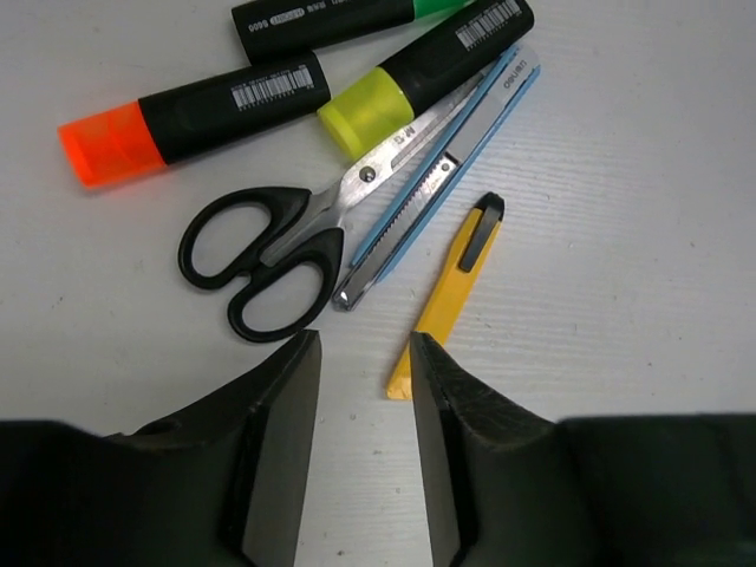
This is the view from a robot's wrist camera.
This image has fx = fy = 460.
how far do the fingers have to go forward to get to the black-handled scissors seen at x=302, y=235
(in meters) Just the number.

0.061

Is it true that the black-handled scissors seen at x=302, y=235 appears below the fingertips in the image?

no

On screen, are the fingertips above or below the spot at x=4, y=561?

above

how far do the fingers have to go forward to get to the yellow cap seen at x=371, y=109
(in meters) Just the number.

0.095

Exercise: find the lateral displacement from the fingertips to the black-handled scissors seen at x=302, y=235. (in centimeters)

left by 2.7

